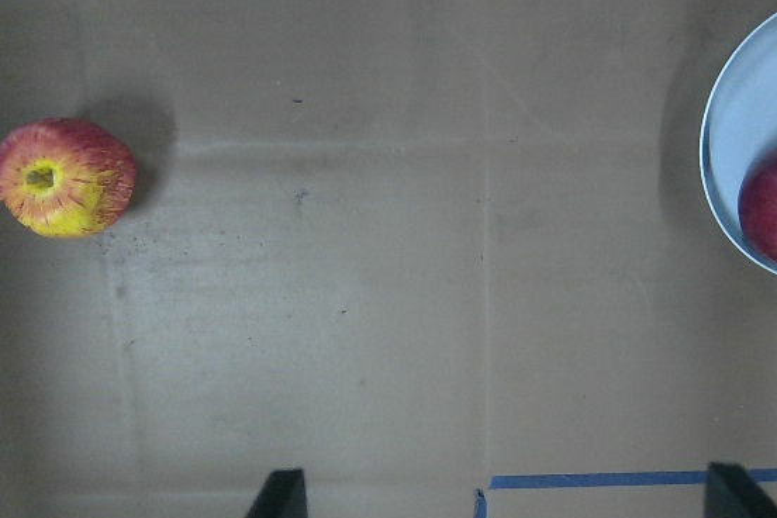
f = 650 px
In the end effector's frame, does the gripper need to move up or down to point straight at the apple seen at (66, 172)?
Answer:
It's up in the gripper's frame.
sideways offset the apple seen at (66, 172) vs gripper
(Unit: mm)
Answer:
My estimate is 230 millimetres left.
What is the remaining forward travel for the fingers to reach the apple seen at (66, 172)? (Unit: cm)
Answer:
Estimated 21 centimetres.
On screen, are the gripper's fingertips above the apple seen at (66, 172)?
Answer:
No.
